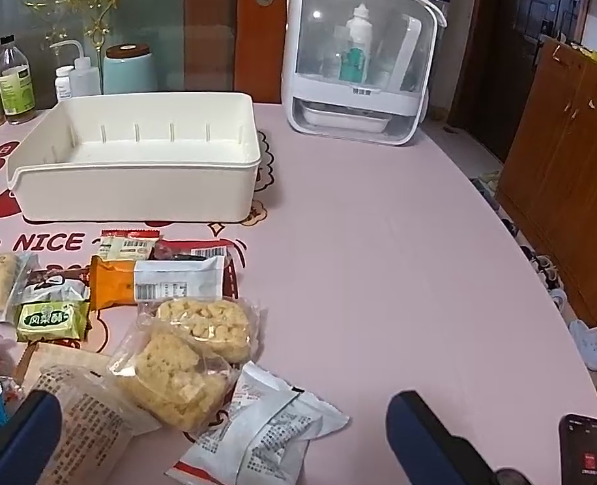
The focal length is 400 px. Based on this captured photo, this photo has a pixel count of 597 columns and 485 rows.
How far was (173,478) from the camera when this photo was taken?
24.0cm

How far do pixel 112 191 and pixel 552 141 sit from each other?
2096mm

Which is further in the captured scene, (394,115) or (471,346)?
(394,115)

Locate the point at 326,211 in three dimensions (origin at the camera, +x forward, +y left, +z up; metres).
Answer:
(0.530, -0.037, 0.041)

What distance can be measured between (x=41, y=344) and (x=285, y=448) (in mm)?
227

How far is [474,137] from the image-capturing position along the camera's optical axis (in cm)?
312.8

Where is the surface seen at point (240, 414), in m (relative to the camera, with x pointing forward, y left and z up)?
(0.246, 0.036, -0.115)

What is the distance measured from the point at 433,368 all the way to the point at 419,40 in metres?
0.533

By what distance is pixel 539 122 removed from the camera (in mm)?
1803

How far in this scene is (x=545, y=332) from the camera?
42.2cm

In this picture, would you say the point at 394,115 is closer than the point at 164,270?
No

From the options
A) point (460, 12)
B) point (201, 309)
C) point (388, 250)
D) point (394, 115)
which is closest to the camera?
point (201, 309)

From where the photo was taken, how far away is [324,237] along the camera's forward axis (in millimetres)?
486

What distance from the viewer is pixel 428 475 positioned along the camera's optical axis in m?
0.083

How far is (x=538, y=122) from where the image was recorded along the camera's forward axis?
181.7 cm

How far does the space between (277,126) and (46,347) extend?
0.568 meters

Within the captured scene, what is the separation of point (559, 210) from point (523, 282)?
1.641 m

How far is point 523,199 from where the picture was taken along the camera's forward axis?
1984mm

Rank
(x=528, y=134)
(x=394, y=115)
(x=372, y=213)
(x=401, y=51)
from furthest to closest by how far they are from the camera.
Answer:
(x=528, y=134), (x=394, y=115), (x=401, y=51), (x=372, y=213)

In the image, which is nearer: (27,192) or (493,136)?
(27,192)

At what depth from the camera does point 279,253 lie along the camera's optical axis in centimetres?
45.2

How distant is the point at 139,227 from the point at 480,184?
92.46 inches

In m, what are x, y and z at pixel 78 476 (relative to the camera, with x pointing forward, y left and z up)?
(0.193, 0.135, -0.149)
